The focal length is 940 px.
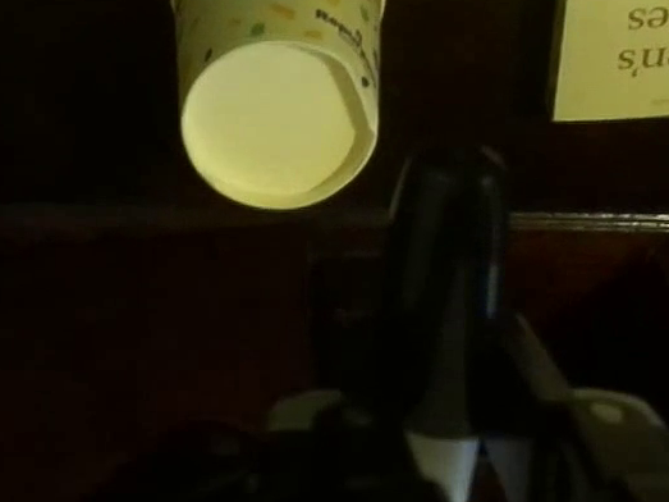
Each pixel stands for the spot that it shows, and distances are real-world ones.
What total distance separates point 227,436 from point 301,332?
0.265 m

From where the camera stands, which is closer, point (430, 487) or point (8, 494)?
point (430, 487)

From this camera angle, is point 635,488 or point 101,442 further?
point 101,442

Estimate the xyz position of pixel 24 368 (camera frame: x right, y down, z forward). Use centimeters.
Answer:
(-12.4, 4.7, 36.8)

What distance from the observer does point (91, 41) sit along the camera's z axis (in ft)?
1.253

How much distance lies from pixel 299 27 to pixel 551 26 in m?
0.150

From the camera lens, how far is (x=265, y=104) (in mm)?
285

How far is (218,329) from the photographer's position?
38.6 cm

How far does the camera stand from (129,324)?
0.389 meters

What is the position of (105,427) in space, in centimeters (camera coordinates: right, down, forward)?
(-8.5, 6.5, 34.3)

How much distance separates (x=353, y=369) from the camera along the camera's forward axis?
154mm

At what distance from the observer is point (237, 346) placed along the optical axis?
379mm

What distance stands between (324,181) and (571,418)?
7.24 inches

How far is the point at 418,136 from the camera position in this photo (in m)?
0.420

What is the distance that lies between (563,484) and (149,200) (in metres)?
0.335

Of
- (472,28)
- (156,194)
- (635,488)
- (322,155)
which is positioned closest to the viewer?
(635,488)

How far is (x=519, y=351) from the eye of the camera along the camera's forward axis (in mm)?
154

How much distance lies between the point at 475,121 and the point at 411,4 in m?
0.063

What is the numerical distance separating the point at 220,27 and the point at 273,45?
2.1cm

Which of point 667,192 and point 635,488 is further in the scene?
point 667,192

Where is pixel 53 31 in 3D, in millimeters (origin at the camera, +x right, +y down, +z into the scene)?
(-115, -90, 378)

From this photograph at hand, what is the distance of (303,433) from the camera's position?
0.130 m

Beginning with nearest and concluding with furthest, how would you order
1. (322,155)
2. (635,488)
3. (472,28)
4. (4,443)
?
1. (635,488)
2. (322,155)
3. (4,443)
4. (472,28)
